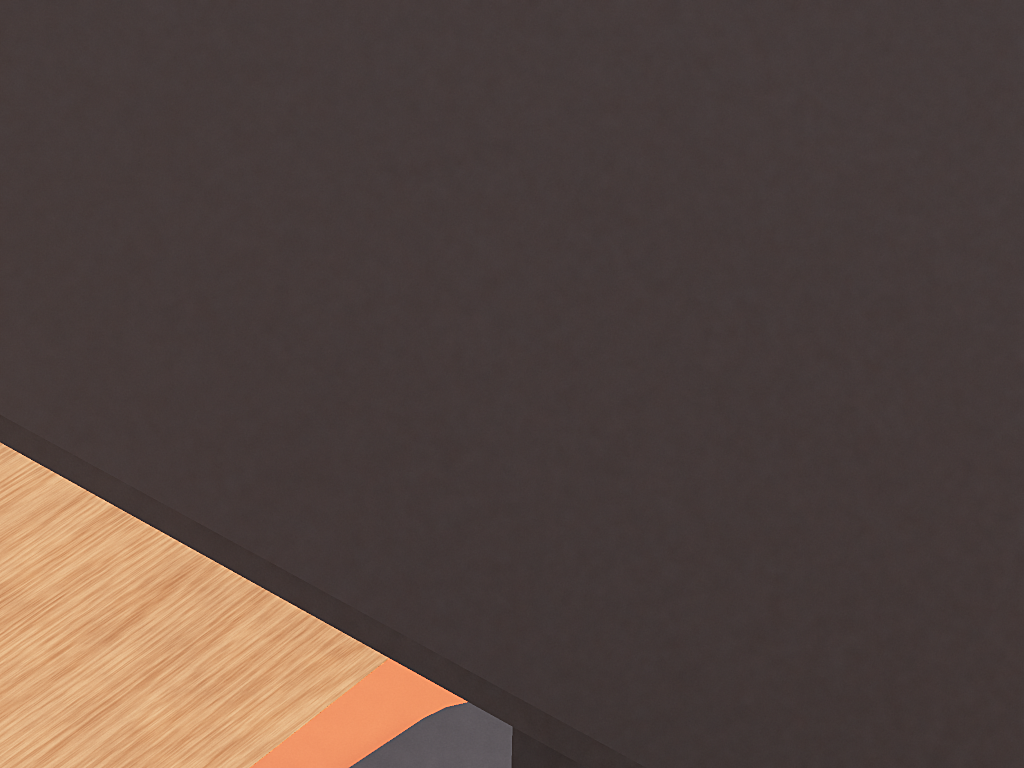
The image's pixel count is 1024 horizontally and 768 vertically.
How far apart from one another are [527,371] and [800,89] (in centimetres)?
12.6

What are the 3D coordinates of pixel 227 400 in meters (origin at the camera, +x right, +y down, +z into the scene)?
(-0.079, 0.005, 0.815)

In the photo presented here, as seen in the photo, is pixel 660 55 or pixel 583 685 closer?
pixel 660 55

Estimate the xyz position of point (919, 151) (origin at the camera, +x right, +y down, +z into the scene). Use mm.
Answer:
(85, -49, 618)

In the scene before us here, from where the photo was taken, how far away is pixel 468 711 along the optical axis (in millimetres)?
920

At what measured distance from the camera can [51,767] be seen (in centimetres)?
197.4

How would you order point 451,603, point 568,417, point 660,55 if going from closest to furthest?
1. point 660,55
2. point 568,417
3. point 451,603

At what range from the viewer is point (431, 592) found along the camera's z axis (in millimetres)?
787

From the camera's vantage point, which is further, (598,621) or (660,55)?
(598,621)

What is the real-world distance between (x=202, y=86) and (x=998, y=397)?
245 millimetres

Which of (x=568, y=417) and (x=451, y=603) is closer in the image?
(x=568, y=417)

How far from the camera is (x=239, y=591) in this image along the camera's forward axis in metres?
2.153

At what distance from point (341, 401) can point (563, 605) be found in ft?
0.273

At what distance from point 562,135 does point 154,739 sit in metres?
1.372

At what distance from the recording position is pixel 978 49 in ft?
1.962

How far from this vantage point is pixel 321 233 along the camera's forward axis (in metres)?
0.760

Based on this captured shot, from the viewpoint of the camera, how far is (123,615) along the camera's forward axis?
2.124m

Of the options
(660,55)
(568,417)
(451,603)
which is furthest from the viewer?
(451,603)

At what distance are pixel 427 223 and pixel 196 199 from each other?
3.42 inches

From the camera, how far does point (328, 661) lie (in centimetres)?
208.2

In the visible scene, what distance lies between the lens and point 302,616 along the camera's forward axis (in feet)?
6.980

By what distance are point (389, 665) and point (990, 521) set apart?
1.148 ft

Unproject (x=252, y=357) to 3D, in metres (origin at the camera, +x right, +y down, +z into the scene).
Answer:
(-0.070, -0.007, 0.800)
